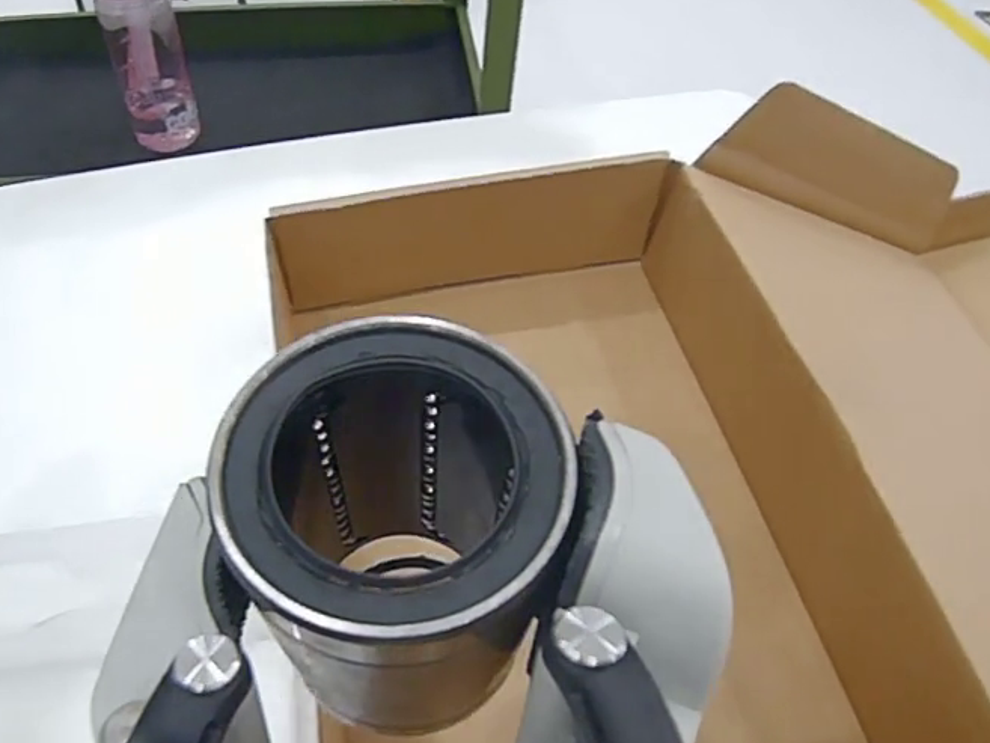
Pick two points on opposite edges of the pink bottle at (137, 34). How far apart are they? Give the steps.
Physical size ~ 7.4 cm
Edges: (107, 43), (176, 23)
Size in pixels = sqrt((176 - 107)**2 + (43 - 23)**2) = 72 px
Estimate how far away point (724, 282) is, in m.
0.34
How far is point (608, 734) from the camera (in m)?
0.08
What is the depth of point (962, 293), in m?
0.42
